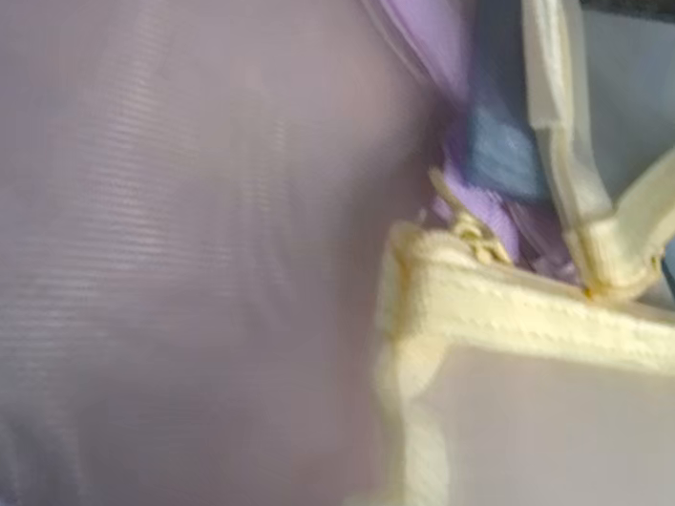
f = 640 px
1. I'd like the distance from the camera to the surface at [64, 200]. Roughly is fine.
About 0.09 metres from the camera.
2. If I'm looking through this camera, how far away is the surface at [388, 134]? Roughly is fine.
Approximately 0.11 metres.
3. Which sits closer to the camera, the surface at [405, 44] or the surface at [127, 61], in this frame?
The closer one is the surface at [127, 61].
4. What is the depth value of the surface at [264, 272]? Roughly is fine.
Looks like 0.10 metres.
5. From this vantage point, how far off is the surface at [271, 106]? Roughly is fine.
0.10 metres or so.
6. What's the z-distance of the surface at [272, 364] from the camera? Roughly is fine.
Its depth is about 0.10 metres.
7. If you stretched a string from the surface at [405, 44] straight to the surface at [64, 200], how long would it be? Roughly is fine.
Roughly 0.06 metres in a straight line.
